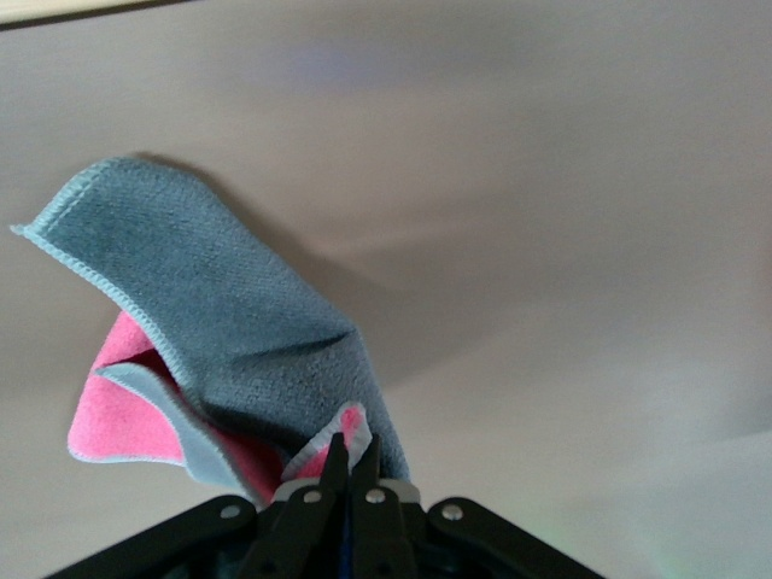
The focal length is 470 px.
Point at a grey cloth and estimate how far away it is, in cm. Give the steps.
Pixel: (261, 355)
Endpoints: (180, 385), (290, 268)
Size in the image = sqrt((290 - 180)^2 + (385 - 268)^2) = 161 px
Actual size: about 6.3 cm
Depth = focal length * actual size / size in the image = 470 * 6.3 / 161 = 18.4 cm
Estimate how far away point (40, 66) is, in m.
0.163
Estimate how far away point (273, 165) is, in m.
0.194
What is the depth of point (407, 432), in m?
0.297
